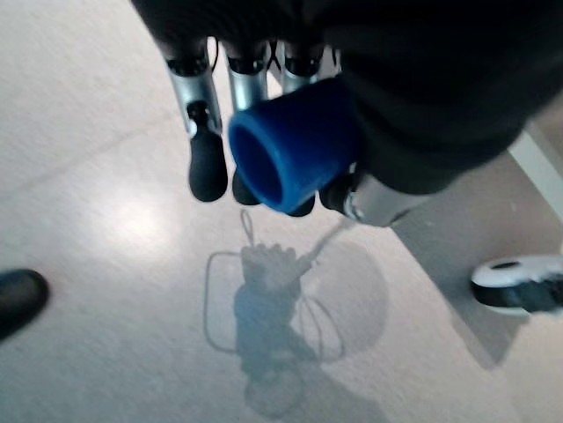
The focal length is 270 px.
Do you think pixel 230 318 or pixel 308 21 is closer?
pixel 308 21

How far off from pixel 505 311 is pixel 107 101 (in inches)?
25.01

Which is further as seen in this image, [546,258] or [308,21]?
[546,258]

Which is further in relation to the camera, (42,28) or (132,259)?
(42,28)

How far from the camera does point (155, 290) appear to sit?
34.3cm

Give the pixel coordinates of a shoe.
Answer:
(515, 285)

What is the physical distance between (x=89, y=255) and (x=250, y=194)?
30.9cm

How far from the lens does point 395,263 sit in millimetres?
436

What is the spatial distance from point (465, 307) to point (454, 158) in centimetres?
47.3

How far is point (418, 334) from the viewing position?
0.415m

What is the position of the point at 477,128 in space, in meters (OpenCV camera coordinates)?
(0.041, -0.021, 0.060)

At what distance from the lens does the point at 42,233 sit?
12.94 inches

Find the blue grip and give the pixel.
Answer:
(294, 140)

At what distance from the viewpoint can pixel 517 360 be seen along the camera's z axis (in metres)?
0.447

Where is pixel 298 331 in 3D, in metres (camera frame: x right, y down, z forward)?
(0.015, 0.142, 0.373)

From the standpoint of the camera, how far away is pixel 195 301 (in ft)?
1.152

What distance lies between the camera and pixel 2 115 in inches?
13.83

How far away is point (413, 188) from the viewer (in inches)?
3.32

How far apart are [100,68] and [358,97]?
0.483 metres
